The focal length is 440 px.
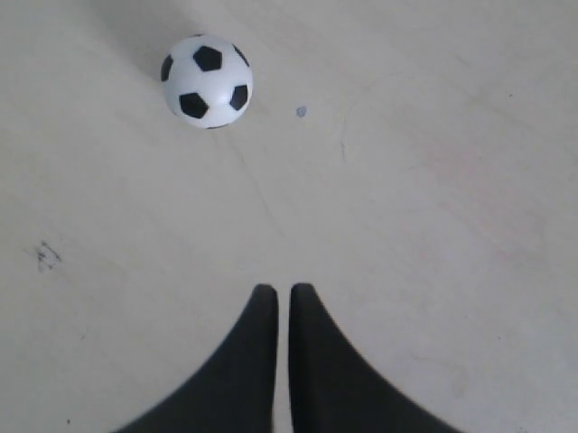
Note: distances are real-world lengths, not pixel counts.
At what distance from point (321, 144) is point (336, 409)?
0.460ft

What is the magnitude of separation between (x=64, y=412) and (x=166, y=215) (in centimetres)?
9.5

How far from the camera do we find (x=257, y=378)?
0.074 metres

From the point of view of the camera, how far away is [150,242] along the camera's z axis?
193 mm

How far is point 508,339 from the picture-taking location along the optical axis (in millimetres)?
196

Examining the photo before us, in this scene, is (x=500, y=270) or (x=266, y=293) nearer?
(x=266, y=293)

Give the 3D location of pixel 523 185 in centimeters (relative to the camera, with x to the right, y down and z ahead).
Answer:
(10.3, -0.5, 19.6)

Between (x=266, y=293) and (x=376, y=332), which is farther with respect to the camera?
(x=376, y=332)

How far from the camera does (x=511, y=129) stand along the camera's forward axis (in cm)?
19.5

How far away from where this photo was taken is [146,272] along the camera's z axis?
7.60 inches

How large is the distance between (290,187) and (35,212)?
10.9 cm

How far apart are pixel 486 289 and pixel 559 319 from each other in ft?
0.114

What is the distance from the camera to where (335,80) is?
0.194 m

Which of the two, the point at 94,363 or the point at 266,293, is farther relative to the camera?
the point at 94,363

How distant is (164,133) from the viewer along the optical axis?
0.193 m

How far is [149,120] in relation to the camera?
0.193m

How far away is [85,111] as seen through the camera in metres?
0.192

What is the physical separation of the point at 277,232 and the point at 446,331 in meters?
0.085

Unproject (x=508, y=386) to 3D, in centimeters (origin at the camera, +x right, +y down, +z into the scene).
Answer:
(9.6, 8.2, 19.6)

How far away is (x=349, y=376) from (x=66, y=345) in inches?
6.36

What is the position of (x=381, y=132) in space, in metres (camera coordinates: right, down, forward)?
(0.041, -0.029, 0.194)
